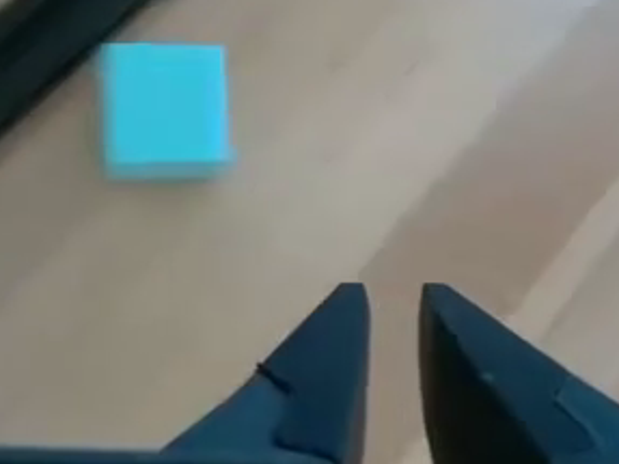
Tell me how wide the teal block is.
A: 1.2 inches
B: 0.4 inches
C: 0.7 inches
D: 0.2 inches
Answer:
A
